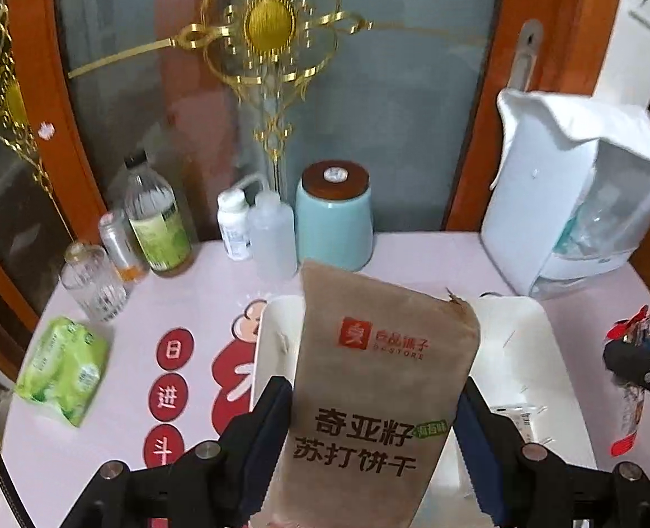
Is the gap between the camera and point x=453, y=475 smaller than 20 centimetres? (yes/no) No.
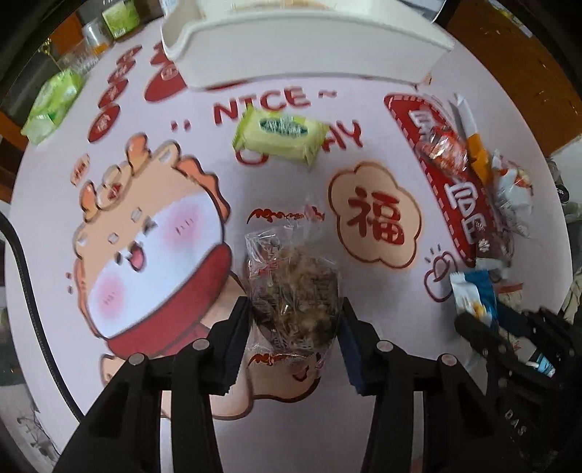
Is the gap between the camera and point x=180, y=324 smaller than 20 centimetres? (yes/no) Yes.
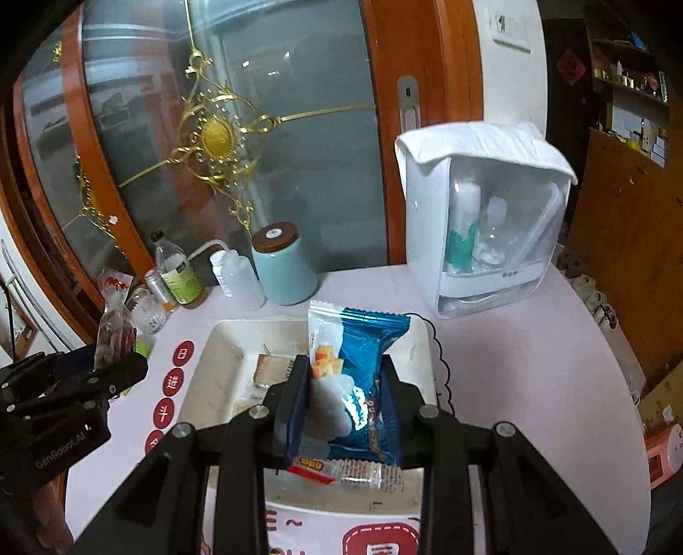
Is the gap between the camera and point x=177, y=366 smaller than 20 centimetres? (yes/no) No.
